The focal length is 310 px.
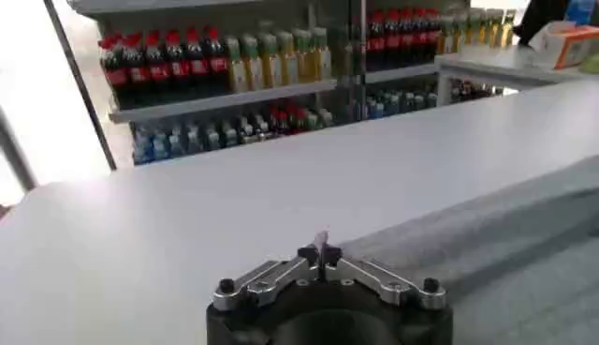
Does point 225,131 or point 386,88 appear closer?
point 225,131

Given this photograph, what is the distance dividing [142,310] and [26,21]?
72.93 inches

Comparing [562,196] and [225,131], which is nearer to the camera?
[562,196]

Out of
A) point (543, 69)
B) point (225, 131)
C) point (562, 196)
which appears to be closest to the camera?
point (562, 196)

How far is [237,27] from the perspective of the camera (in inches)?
56.38

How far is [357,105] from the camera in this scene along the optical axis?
1.281m

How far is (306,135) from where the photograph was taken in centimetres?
54.5

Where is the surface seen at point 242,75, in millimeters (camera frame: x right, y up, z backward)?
(-226, 395, -1209)

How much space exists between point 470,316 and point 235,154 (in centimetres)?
38.7

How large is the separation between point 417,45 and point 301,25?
1.874 feet

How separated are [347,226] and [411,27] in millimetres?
1340

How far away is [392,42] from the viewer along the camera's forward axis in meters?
1.352

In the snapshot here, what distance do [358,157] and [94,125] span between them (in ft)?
3.204

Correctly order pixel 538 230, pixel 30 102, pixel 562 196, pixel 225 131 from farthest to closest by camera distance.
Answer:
pixel 30 102
pixel 225 131
pixel 562 196
pixel 538 230

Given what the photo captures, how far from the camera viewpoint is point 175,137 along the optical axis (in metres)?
1.218

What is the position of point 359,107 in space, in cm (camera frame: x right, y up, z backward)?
(24.6, 28.5, -127.8)

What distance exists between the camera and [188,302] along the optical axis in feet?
0.790

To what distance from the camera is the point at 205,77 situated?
1174 mm

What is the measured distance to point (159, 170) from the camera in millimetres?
467

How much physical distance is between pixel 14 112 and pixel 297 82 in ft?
4.765

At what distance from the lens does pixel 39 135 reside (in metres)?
1.614

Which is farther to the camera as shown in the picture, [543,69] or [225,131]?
[225,131]

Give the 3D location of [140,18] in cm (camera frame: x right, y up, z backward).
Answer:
(-67.5, 66.7, -129.5)
